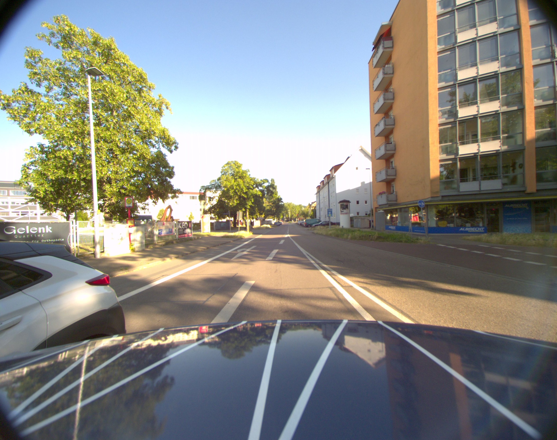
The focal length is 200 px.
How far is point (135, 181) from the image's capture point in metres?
14.5

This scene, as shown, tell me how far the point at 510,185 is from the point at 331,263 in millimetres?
17066

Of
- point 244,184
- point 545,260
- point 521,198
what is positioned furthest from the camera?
point 244,184

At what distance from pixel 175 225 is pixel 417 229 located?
68.7 ft

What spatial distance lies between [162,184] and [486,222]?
80.1ft

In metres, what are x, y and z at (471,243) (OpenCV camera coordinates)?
(11.93, 1.33, 12.17)

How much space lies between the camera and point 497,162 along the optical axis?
13.9 meters

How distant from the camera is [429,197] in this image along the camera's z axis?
15.9 metres

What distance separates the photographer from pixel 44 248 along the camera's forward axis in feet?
24.6

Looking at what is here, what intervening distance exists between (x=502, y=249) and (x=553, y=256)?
5.61 feet

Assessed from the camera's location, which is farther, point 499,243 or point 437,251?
point 499,243

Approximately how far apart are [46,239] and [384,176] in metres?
25.7

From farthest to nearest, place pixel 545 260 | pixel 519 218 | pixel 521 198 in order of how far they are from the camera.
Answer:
pixel 519 218 > pixel 521 198 > pixel 545 260

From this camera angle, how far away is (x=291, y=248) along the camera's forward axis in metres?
12.0

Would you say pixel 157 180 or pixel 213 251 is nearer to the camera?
pixel 213 251

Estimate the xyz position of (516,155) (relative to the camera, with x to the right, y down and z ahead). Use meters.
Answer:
(17.00, -4.80, 14.04)

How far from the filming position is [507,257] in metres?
8.20

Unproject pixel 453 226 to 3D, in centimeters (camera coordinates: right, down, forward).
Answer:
(1428, 35, 1605)

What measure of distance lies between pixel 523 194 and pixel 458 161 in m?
4.42

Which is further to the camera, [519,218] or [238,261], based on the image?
[519,218]

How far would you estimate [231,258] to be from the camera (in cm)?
948

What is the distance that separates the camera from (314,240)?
1673 cm

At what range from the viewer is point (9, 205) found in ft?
205
